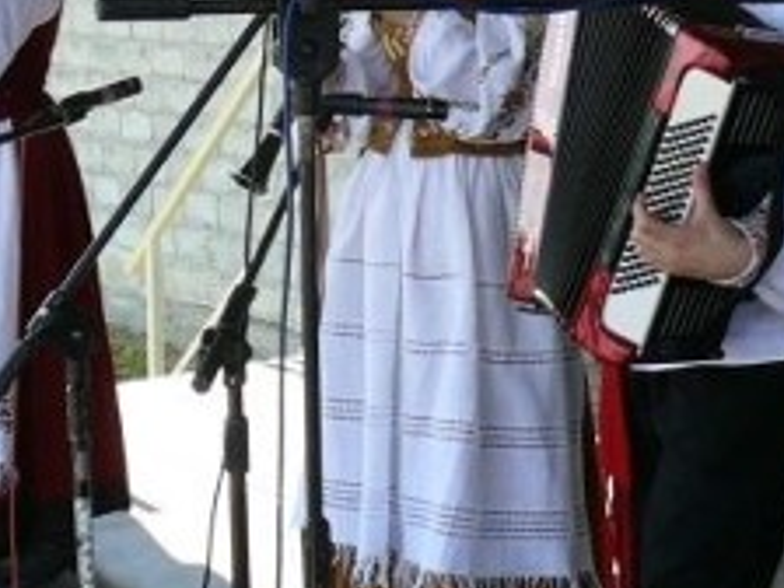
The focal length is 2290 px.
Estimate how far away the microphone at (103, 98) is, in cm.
319.5
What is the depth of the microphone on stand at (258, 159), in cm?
327.1
